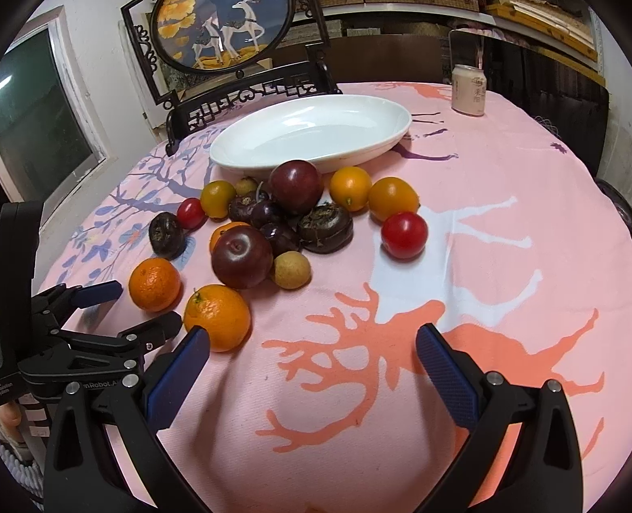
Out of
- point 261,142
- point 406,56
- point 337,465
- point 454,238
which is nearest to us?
point 337,465

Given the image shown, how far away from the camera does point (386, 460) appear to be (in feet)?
0.272

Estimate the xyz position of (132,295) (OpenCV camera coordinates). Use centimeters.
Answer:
(-14.4, 3.0, 15.4)

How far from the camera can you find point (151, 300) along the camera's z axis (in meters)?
0.153

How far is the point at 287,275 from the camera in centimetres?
15.1

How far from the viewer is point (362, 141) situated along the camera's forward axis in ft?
0.890

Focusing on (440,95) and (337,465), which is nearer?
(337,465)

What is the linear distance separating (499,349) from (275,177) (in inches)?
7.17

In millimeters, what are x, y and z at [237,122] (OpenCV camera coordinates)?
(-122, -207, 332)

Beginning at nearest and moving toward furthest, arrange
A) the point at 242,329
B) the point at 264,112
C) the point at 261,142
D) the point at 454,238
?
the point at 242,329 < the point at 454,238 < the point at 261,142 < the point at 264,112

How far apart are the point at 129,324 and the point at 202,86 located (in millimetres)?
1498

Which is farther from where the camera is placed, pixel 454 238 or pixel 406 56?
pixel 406 56

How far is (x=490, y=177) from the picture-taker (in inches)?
7.83

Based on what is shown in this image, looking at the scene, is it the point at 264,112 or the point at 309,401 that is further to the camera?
the point at 264,112

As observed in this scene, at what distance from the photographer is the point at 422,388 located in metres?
0.104

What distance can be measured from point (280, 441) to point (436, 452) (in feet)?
0.252

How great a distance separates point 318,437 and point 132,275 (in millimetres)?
177

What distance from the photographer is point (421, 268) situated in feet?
0.504

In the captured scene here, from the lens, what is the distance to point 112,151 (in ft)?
2.954

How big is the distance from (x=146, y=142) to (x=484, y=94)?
5.104 ft

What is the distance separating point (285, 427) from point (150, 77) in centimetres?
64.4

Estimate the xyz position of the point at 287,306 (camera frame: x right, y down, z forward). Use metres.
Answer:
(-0.018, 0.032, 0.154)

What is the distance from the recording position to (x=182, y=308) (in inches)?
6.61
